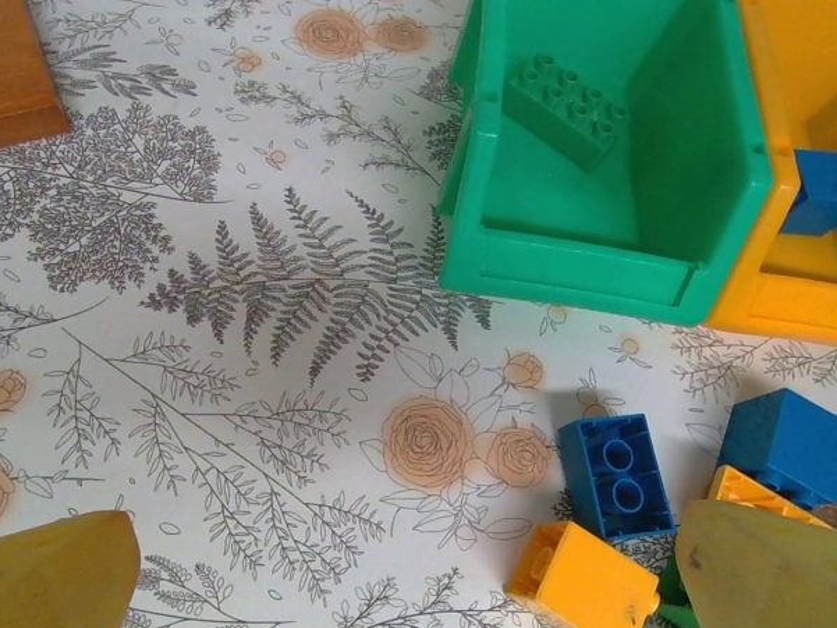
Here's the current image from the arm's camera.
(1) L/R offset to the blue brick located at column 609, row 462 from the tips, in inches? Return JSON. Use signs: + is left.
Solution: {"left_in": -3.3}
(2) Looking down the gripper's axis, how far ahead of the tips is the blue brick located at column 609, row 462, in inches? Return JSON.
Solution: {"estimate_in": 4.1}
